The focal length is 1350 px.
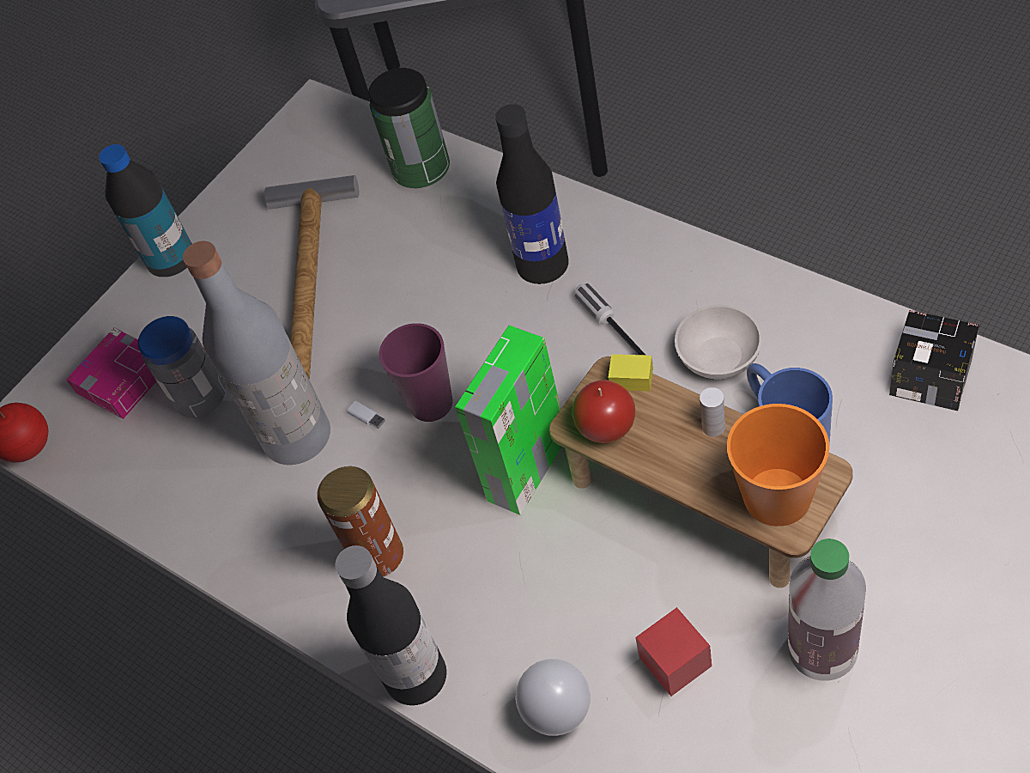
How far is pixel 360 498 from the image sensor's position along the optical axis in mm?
1227

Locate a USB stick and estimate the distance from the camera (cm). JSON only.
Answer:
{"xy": [366, 414], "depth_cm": 143.5}

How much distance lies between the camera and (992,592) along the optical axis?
1.224 metres

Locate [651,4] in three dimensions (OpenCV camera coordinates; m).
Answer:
(0.275, -0.767, 2.712)

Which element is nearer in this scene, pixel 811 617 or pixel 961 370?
pixel 811 617

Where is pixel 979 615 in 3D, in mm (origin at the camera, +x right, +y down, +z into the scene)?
(418, 206, 1214)

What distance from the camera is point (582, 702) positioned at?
1175 mm

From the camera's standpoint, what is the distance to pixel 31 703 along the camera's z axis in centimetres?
204.0

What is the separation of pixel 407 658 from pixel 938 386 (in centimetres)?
57.7

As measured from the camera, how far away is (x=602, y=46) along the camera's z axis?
2664 millimetres

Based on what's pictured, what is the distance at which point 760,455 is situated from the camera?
1.215m

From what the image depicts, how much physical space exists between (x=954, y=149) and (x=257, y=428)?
151.2 centimetres

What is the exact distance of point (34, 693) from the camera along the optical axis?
2.048 m

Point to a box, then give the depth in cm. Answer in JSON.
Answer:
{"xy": [113, 374], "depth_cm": 149.4}

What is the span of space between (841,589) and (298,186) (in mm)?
849

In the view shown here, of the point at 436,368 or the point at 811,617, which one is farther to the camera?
the point at 436,368

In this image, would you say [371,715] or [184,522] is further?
[371,715]

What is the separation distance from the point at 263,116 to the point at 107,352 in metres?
1.293

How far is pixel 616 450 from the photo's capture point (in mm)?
1274
